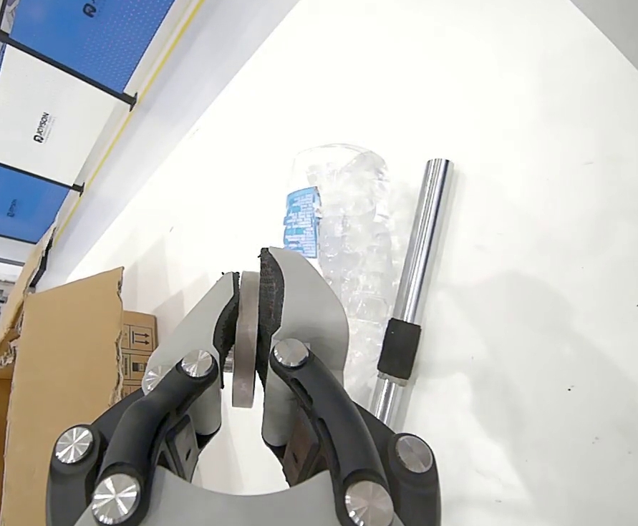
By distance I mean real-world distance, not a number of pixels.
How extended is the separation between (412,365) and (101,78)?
3232mm

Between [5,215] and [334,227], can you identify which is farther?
[5,215]

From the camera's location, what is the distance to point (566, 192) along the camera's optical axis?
0.193 m

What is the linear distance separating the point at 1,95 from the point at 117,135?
36.09 inches

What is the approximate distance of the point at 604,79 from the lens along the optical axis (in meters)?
0.192

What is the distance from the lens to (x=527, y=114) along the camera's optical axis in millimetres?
213

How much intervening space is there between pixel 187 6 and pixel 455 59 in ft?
9.441

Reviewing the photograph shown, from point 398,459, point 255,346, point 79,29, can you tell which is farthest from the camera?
point 79,29

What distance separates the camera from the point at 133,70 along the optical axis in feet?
8.167

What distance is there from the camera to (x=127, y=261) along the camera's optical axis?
22.92 inches

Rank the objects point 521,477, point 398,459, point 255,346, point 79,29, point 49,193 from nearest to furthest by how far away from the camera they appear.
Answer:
point 398,459
point 255,346
point 521,477
point 79,29
point 49,193

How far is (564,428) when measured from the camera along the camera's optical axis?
6.64 inches

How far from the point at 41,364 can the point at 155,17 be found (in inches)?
112.91

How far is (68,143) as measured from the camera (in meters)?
2.803

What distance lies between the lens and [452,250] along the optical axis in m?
0.222

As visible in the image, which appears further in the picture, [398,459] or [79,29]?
[79,29]

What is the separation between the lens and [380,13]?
30.5cm

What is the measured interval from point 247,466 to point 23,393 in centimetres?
21.0

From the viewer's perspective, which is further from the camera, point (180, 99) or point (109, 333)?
point (180, 99)

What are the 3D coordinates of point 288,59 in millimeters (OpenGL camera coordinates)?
(-36, 226, -380)

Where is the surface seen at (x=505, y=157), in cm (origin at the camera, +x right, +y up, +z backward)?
(10.6, 6.1, -21.5)

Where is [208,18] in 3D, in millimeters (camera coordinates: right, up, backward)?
(-770, 1688, -2253)

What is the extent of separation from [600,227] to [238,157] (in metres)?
0.343
